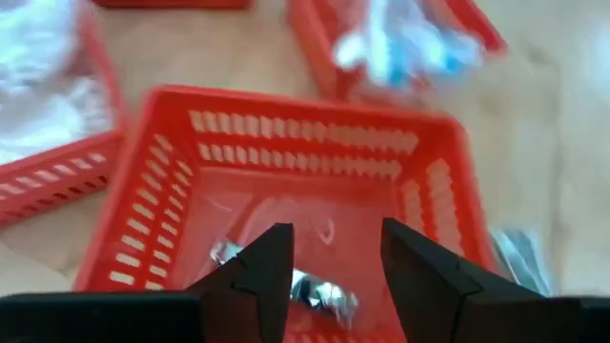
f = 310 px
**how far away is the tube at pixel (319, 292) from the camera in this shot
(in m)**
0.16 m

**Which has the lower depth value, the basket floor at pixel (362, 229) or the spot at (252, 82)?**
The basket floor at pixel (362, 229)

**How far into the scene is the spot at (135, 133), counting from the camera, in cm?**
14 cm

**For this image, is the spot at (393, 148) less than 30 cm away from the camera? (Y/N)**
Y

